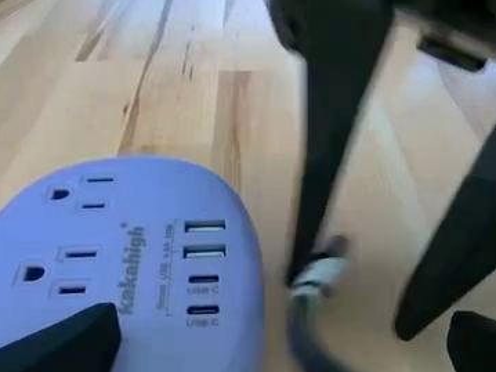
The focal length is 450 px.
To place a cup beside the USB port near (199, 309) on the side away from the purple power hub, should it go left or right of the USB port in the image?
=> Right
Because of the purple power hub, which side of the frame is the safe lane, left or right?
=> Right
